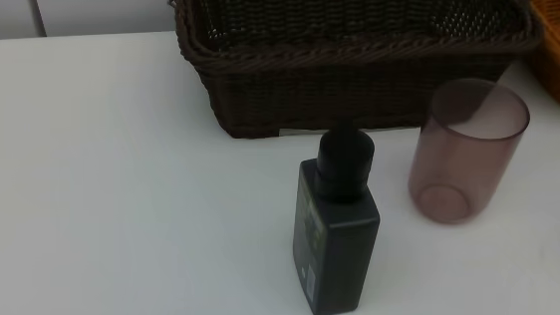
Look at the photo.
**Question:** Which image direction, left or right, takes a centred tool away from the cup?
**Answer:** left

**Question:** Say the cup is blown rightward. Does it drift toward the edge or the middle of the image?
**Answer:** the edge

